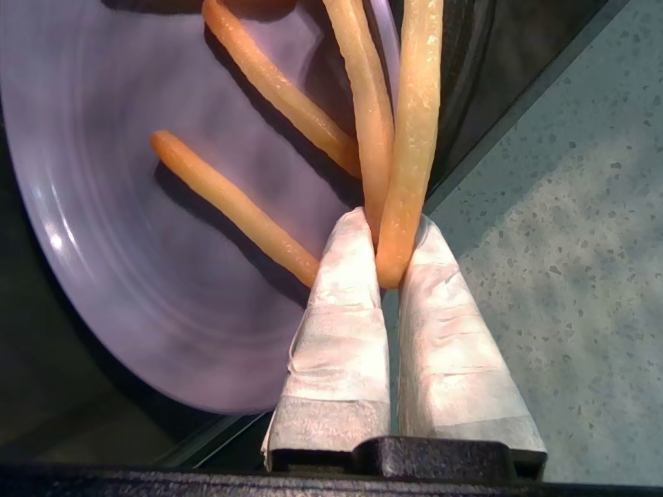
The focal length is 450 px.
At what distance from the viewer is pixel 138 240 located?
0.186m

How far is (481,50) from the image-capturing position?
0.154m

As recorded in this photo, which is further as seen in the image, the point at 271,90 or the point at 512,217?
the point at 512,217

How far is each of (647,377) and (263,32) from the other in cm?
22.3

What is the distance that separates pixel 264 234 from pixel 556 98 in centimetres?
14.4

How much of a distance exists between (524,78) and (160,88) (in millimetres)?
135

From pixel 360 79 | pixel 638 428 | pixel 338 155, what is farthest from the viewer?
pixel 638 428

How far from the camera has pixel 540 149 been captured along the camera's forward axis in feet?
0.671

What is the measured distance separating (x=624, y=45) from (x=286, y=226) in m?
0.157

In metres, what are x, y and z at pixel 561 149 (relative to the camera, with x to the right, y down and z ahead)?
(0.105, -0.045, 0.200)

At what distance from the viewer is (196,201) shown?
0.595 ft

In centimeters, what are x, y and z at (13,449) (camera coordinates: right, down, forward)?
(-15.6, 9.9, 21.9)

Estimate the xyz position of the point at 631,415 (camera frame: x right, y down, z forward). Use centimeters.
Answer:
(14.5, 8.0, 20.9)

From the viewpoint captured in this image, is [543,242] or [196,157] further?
[543,242]

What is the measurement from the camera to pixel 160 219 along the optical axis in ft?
0.613

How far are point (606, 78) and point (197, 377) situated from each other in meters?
0.208

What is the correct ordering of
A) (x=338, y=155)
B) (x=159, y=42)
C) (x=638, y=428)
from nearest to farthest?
(x=338, y=155)
(x=159, y=42)
(x=638, y=428)

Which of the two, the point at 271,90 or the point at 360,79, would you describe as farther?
the point at 271,90

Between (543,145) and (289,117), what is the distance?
0.123m

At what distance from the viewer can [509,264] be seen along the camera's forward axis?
22.5 cm

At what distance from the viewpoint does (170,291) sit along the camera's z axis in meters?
0.183

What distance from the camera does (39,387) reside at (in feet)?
0.758

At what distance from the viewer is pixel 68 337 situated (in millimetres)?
228
